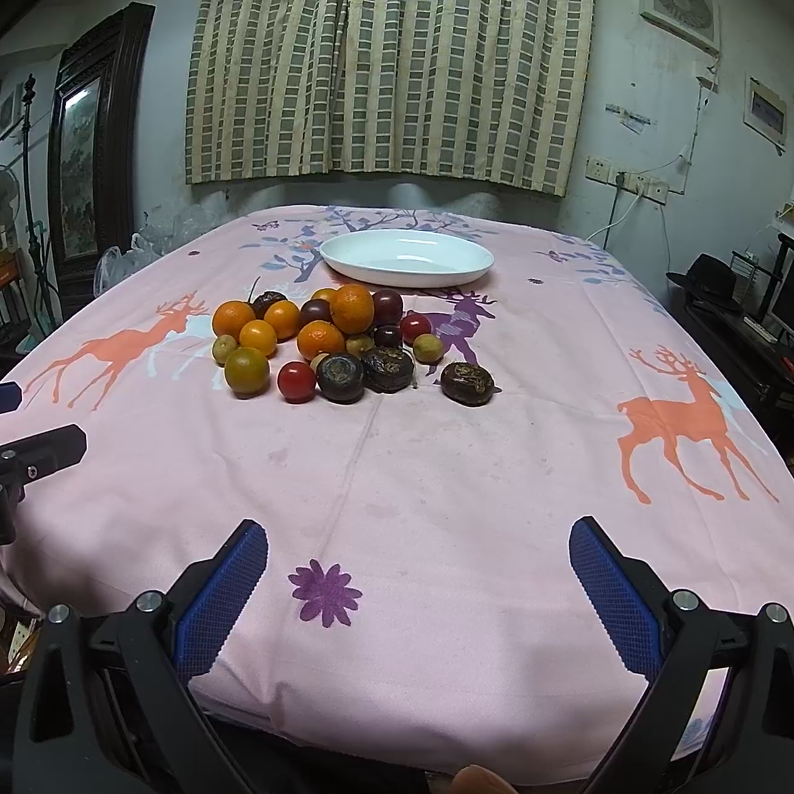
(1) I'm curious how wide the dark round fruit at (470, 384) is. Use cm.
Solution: approximately 4.2 centimetres
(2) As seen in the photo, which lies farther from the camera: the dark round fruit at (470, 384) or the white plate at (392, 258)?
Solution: the white plate
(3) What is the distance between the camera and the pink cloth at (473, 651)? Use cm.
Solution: approximately 13.9 centimetres
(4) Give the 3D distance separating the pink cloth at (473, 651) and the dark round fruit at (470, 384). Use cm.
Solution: approximately 19.4 centimetres
